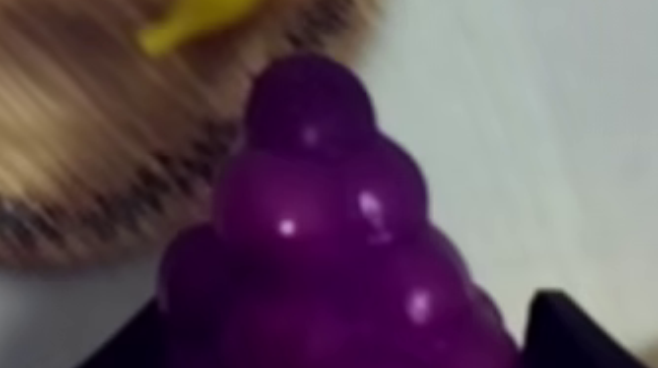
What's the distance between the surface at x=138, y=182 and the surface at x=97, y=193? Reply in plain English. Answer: Straight-line distance, the surface at x=138, y=182 to the surface at x=97, y=193: 1.7 centimetres.
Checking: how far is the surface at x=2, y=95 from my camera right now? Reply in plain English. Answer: The range from the camera to the surface at x=2, y=95 is 27.6 centimetres.
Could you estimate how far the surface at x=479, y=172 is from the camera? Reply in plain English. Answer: From the lens, the surface at x=479, y=172 is about 34.6 centimetres away.
